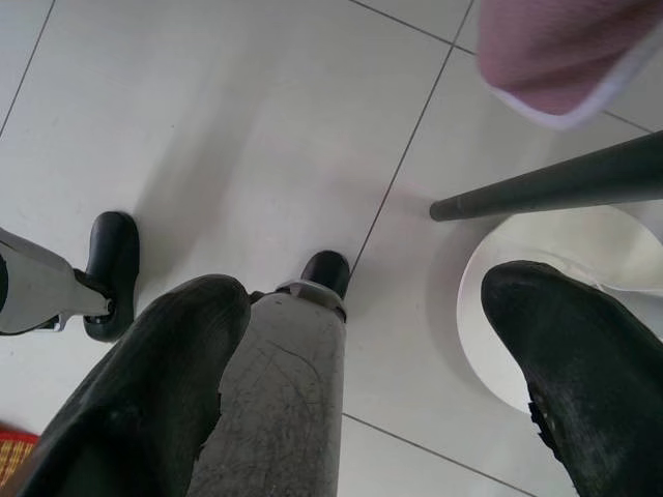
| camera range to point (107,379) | 6.0 cm. |
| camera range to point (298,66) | 62.0 cm. |
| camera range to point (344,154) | 61.8 cm. |
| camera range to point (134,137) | 62.4 cm. |
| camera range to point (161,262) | 62.0 cm. |
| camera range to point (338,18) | 62.0 cm. |
